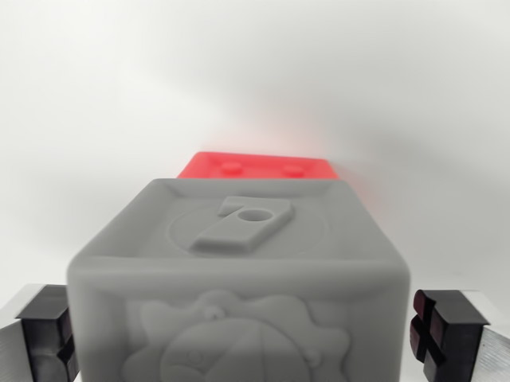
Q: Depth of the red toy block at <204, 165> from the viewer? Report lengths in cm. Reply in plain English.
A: Estimated at 14.4 centimetres.
